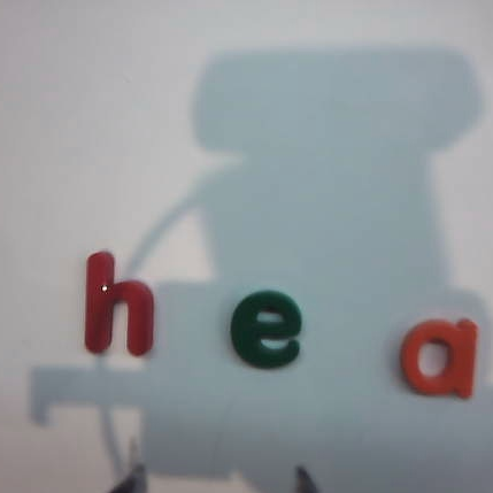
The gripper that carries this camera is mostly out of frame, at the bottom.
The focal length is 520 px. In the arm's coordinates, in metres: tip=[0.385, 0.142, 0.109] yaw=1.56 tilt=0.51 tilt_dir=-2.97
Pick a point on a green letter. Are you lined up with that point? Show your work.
Green letter: pixel (249, 330)
Spot straight below the gripper: (264, 380)
Offset right in the image ≈ -0.004 m
Offset up in the image ≈ 0.017 m
Image right, in the arm's axes = (cos(yaw), sin(yaw)) = (cos(1.56), sin(1.56)) = (0.011, 1.000)
Image up, in the arm's axes = (-sin(yaw), cos(yaw)) = (-1.000, 0.011)
Move = offset right × image right + offset up × image up = -0.004 × (0.011, 1.000) + 0.017 × (-1.000, 0.011) = (-0.017, -0.004) m
Target = tip + move = (0.385, 0.142) + (-0.017, -0.004) = (0.368, 0.138) m
Distance to move = √((-0.017)² + (-0.004)²) = 0.017 m
Lined up (within 0.02 m)? 0.017 < 0.02, so yes
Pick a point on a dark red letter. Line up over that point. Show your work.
Dark red letter: pixel (104, 293)
Spot straight below the gripper: (264, 380)
Offset right in the image ≈ -0.050 m
Offset up in the image ≈ 0.026 m
Image right, in the arm's axes = (cos(yaw), sin(yaw)) = (cos(1.56), sin(1.56)) = (0.011, 1.000)
Image up, in the arm's axes = (-sin(yaw), cos(yaw)) = (-1.000, 0.011)
Move = offset right × image right + offset up × image up = -0.050 × (0.011, 1.000) + 0.026 × (-1.000, 0.011) = (-0.027, -0.050) m
Target = tip + move = (0.385, 0.142) + (-0.027, -0.050) = (0.358, 0.092) m
Distance to move = √((-0.027)² + (-0.050)²) = 0.057 m
Lined up before the move (within 0.02 m)? 0.057 ≥ 0.02, so no
